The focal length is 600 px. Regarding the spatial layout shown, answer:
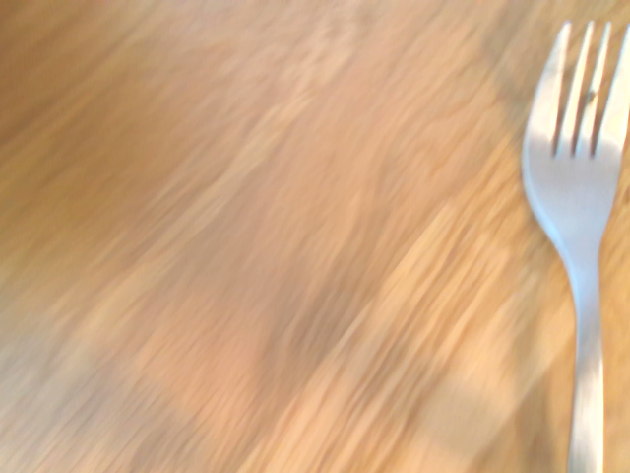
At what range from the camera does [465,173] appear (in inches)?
6.34

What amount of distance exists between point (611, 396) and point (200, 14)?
147 millimetres

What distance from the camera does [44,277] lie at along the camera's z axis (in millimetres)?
149

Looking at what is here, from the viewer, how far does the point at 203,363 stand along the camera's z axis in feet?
0.486

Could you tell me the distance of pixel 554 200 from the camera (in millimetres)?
160

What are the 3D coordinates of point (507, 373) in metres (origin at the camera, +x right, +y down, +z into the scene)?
(0.048, 0.036, 0.152)

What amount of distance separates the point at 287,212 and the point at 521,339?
6.8cm

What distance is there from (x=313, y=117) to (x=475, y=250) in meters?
0.056

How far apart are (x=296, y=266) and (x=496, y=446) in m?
0.067

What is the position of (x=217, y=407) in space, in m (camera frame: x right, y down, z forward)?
(-0.024, 0.043, 0.147)

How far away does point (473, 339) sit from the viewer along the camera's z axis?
15.3 centimetres

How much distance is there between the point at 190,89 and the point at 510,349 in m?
0.108

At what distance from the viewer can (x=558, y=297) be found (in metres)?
0.157

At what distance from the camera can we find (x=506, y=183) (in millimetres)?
161

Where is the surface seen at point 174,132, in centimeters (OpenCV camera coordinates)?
(-3.7, -2.6, 15.8)

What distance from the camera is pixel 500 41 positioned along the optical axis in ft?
0.553

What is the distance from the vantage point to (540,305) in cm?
15.6
